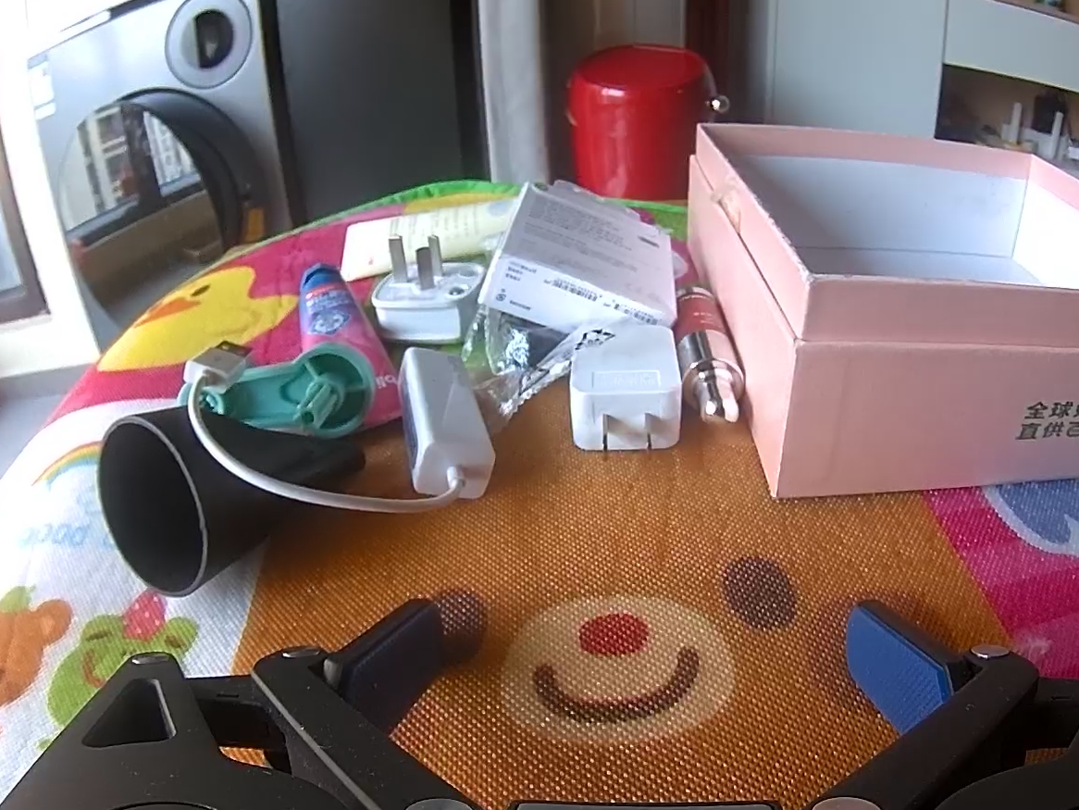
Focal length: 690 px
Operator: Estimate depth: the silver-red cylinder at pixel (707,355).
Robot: 225mm.
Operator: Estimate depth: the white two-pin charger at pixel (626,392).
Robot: 202mm.
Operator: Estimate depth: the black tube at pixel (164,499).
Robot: 156mm.
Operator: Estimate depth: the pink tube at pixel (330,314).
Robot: 257mm.
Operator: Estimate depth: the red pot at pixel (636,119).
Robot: 1028mm.
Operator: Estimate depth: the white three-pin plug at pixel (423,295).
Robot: 261mm.
